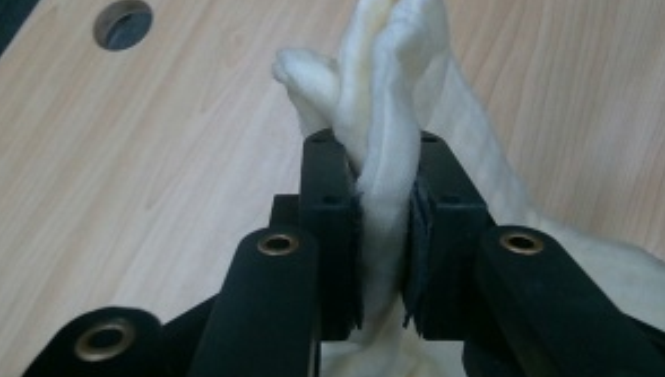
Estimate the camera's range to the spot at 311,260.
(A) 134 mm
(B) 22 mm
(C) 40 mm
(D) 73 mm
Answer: D
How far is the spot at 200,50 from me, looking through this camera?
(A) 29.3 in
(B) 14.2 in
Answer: B
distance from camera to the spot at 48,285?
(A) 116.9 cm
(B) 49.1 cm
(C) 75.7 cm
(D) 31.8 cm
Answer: D
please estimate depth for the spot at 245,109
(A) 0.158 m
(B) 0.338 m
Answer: B
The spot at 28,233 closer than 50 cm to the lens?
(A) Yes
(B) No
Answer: A
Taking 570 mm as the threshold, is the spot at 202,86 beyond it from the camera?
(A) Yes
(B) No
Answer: B
